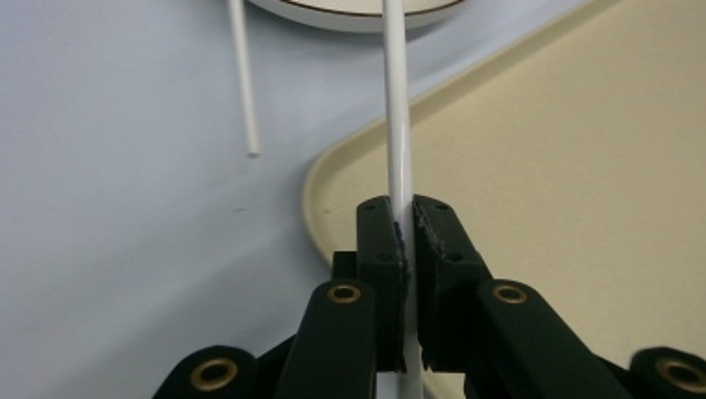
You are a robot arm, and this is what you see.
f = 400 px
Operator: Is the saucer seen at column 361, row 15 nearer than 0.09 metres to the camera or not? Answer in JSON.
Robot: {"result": false}
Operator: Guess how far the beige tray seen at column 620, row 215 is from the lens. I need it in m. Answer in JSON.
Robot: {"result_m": 0.188}
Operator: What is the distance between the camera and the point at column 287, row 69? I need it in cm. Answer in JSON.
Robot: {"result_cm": 21.2}
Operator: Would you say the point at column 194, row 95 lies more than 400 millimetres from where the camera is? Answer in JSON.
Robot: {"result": false}
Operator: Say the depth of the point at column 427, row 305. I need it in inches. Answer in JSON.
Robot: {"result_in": 3.1}
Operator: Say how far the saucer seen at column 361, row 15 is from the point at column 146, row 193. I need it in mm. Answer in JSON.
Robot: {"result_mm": 123}
